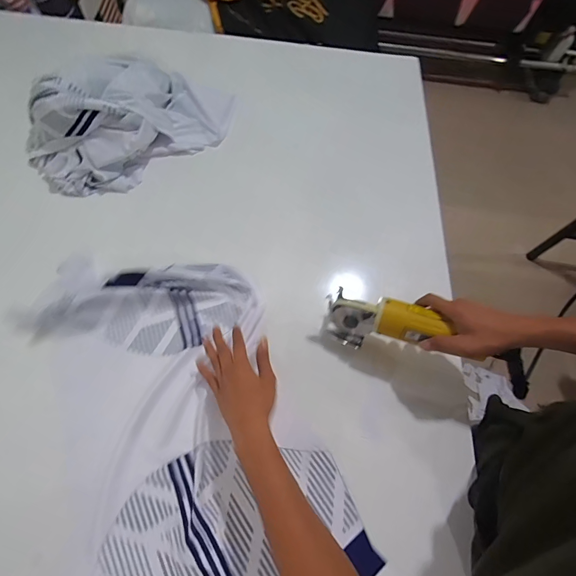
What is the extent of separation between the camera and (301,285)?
1437mm

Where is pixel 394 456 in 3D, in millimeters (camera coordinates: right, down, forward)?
(167, 265, 527)

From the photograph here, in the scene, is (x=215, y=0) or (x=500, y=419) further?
(x=215, y=0)

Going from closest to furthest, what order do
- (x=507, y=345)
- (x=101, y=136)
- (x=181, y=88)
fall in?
1. (x=507, y=345)
2. (x=101, y=136)
3. (x=181, y=88)

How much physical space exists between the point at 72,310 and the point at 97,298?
0.048m

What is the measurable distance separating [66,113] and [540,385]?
1.881 m

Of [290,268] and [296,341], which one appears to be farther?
[290,268]

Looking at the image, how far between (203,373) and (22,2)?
133.2 cm

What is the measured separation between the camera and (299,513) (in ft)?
1.234

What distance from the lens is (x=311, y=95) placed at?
1.082 meters

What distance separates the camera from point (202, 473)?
0.495 meters

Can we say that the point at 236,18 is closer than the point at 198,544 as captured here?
No

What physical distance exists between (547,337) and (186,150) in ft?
2.474

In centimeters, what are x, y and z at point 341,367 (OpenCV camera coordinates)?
(9.0, 13.6, 57.2)

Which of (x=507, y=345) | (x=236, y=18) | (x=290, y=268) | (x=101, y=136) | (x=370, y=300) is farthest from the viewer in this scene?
(x=370, y=300)

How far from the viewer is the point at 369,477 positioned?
513mm

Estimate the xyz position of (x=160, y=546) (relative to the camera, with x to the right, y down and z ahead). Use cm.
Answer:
(-17.4, 35.1, 45.7)

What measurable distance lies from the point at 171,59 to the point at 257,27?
28.8 cm

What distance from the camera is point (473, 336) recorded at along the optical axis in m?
0.468

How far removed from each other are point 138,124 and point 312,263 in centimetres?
83.3

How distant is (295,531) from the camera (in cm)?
36.0

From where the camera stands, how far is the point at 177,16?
3.444 ft

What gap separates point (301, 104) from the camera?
1.120 metres
